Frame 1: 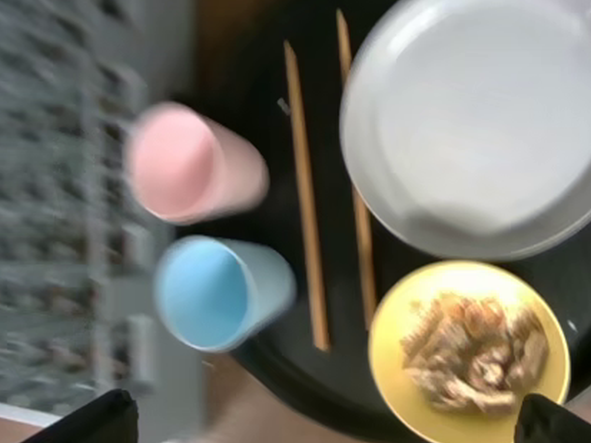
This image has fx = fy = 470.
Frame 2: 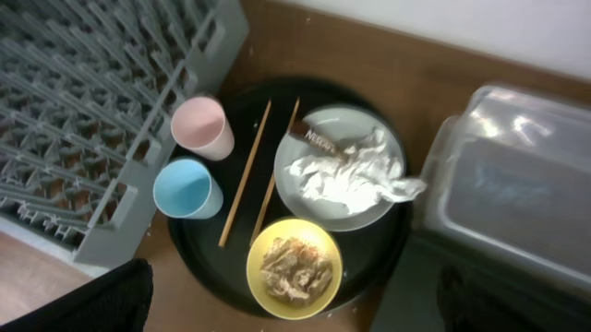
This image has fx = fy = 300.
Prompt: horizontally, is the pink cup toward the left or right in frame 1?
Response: left

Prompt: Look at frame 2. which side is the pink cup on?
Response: left

